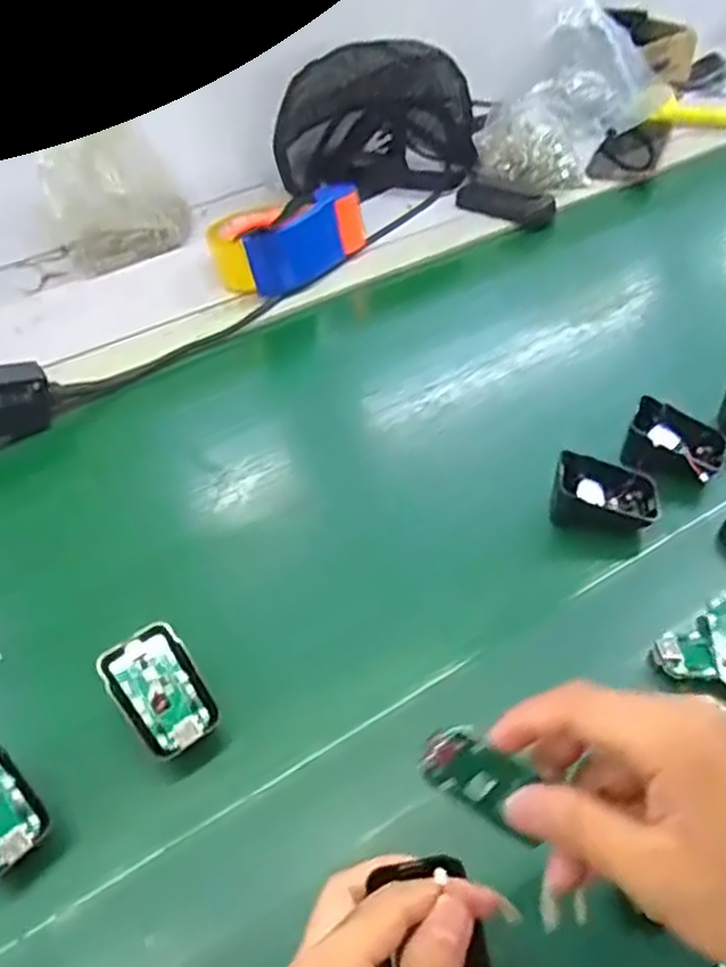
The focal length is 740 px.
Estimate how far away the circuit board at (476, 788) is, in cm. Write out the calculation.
Opposite edges: (420, 767), (538, 841)
True span ≈ 5.6 cm
Span in pixels = sqrt((538 - 420)^2 + (841 - 767)^2) = 139 px
Depth = focal length * true span / span in pixels = 740 * 5.6 / 139 = 29.8 cm
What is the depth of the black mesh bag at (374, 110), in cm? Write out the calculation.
Opposite edges: (274, 127), (474, 127)
True span ≈ 23.5 cm
Span in pixels = 474 - 274 = 200 px
Depth = focal length * true span / span in pixels = 740 * 23.5 / 200 = 87.0 cm
